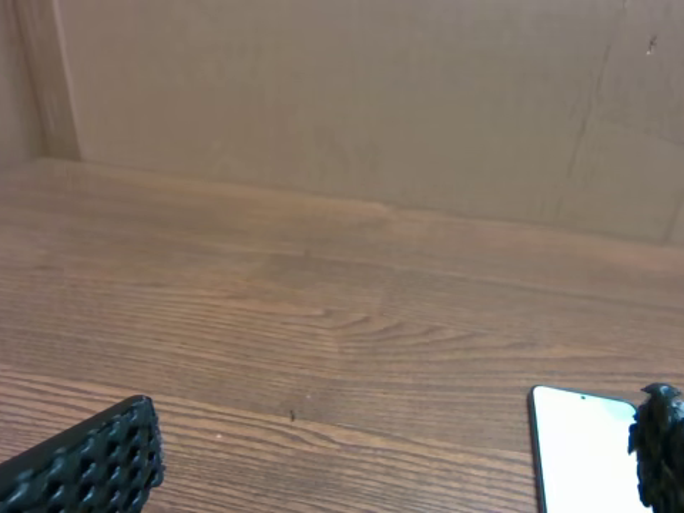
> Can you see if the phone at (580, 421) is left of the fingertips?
No
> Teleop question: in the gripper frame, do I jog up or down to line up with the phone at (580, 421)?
Down
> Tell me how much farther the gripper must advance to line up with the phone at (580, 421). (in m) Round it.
Approx. 0.17 meters
